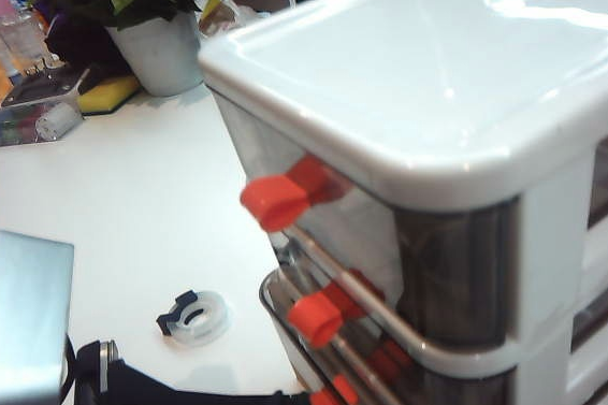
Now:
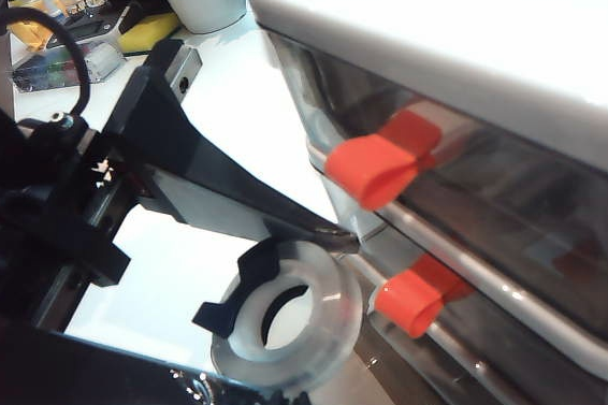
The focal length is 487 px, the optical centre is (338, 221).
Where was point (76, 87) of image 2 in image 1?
[33, 145]
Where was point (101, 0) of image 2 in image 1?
[60, 62]
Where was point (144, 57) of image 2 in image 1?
[103, 117]
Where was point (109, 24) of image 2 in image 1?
[68, 84]
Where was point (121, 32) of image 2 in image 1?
[80, 93]
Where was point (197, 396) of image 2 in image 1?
moved
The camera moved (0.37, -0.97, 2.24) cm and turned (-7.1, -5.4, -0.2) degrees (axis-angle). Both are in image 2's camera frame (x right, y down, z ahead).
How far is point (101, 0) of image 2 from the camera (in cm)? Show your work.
Same point in image 1: (60, 62)
Lens distortion: small
With the camera's turn undone = (60, 62) rotated by (7.1, 5.4, 0.2) degrees = (107, 1)
Parallax in x = 107 - 101 = 6 px, too small to triangulate
Estimated depth ≈ 102.1 cm
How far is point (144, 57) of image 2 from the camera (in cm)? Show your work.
Same point in image 1: (103, 117)
Lens distortion: small
With the camera's turn undone = (103, 117) rotated by (7.1, 5.4, 0.2) degrees = (151, 57)
Parallax in x = 151 - 144 = 7 px, too small to triangulate
Estimated depth ≈ 87.8 cm
